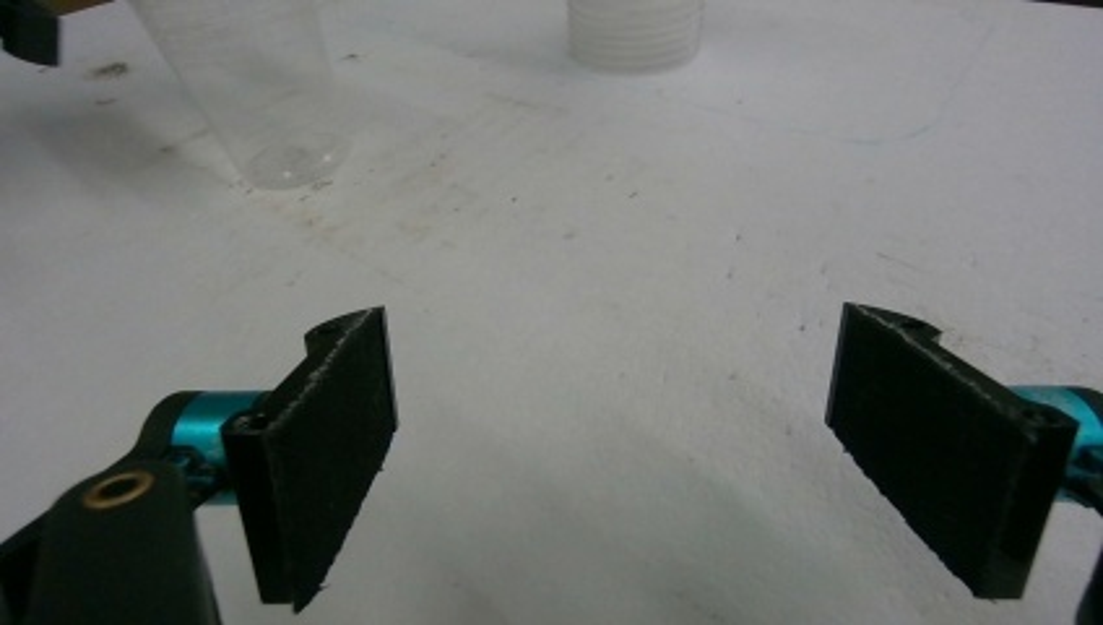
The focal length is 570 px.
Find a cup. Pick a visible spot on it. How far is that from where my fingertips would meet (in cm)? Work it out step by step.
Where the fingertips would meet: pixel (595, 344), depth ≈ 11.2 cm
Cup: pixel (633, 35), depth ≈ 27.0 cm
Ahead = object depth − fingertip depth = 27.0 − 11.2 = 15.8 cm
Right of the fingertips ≈ 3.1 cm
Down from the fingertips ≈ -13.9 cm
Distance = √(ahead² + right² + down²) = √(15.8² + 3.1² + (-13.9)²) = 21.3 cm
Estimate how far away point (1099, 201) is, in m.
0.18
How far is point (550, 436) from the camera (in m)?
0.14
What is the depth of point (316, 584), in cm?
6.9
